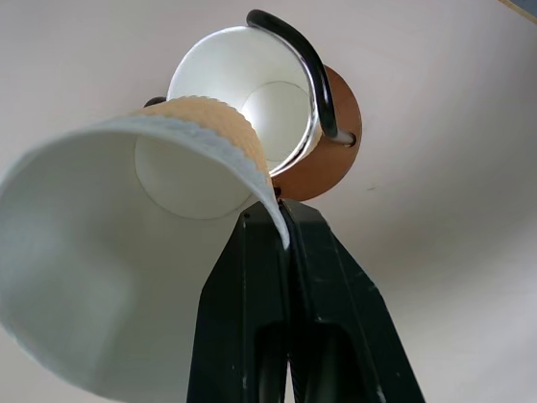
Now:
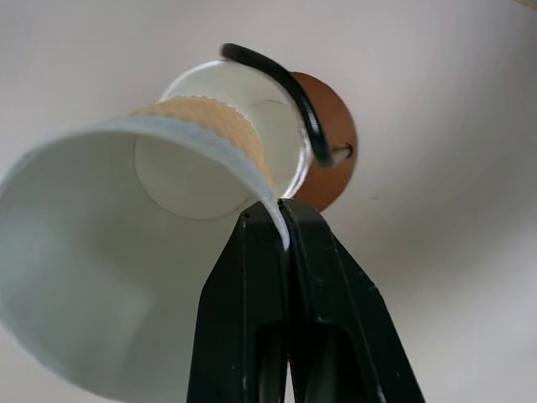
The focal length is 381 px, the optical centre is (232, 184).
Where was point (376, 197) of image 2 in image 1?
[372, 189]
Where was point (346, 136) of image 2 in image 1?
[351, 125]
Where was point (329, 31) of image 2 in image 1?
[347, 25]
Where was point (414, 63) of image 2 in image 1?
[424, 65]
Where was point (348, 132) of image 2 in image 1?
[353, 122]
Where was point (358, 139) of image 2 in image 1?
[362, 131]
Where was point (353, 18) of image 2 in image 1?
[372, 16]
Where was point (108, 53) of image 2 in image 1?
[133, 23]
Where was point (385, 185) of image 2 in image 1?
[383, 178]
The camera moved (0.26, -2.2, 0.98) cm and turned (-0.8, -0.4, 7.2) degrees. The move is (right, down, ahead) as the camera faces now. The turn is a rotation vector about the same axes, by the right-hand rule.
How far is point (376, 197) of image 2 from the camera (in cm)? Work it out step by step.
In image 1: (372, 189)
Lens distortion: small
Without the rotation = (372, 189) rotated by (0.8, 0.4, -7.2) degrees = (374, 166)
Disparity in y = 166 - 197 = -31 px
Pixels from centre = 166 - 184 = -18 px
Depth = (focal length * move down - pixels from centre * move ahead) / disparity = (381 * (-2.2) - (-18) * 0.98) / (-31) = (-838.2 - (-17.64)) / (-31) = -820.56 / (-31) = 26.5 cm
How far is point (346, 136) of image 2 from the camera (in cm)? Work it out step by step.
In image 1: (351, 125)
Lens distortion: small
Without the rotation = (351, 125) rotated by (0.8, 0.4, -7.2) degrees = (346, 105)
Disparity in y = 105 - 136 = -31 px
Pixels from centre = 105 - 184 = -79 px
Depth = (focal length * move down - pixels from centre * move ahead) / disparity = (381 * (-2.2) - (-79) * 0.98) / (-31) = (-838.2 - (-77.42)) / (-31) = -760.78 / (-31) = 24.5 cm
